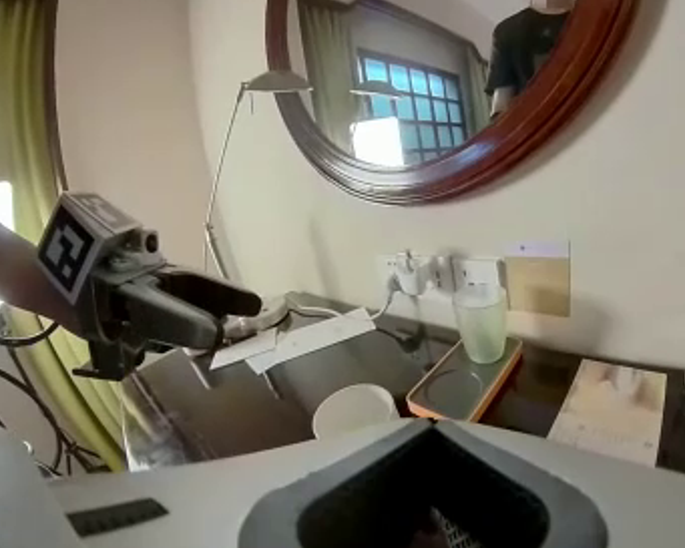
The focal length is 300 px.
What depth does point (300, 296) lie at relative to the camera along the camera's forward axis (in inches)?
37.22

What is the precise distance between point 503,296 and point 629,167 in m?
0.232

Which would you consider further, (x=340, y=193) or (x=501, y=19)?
(x=340, y=193)

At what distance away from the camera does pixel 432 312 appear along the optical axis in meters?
0.570

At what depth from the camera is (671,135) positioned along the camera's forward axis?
18.1 centimetres

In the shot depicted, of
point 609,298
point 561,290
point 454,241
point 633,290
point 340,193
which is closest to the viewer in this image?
point 633,290

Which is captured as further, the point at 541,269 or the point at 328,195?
the point at 328,195

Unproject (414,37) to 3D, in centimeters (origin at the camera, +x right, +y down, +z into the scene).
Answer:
(9.1, -37.3, 39.4)

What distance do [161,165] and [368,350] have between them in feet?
3.981

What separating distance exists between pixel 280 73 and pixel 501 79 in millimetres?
362

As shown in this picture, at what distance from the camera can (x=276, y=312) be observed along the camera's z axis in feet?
2.630

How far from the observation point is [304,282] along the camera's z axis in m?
0.966

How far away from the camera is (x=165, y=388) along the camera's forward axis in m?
0.629

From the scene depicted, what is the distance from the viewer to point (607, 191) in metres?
0.262

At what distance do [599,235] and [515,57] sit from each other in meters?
0.256

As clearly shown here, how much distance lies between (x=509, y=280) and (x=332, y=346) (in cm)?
36.2

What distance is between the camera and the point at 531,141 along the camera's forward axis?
30.0 centimetres

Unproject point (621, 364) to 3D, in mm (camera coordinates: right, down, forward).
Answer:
(383, 137, 302)

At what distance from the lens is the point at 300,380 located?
52.9 cm

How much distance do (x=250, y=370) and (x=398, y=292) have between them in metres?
0.338

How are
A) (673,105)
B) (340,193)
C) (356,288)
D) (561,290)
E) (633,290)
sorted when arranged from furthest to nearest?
(356,288) > (340,193) > (561,290) > (633,290) > (673,105)

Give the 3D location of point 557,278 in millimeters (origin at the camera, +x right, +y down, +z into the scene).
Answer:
(295, 8, 351)

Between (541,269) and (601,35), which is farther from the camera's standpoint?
(541,269)
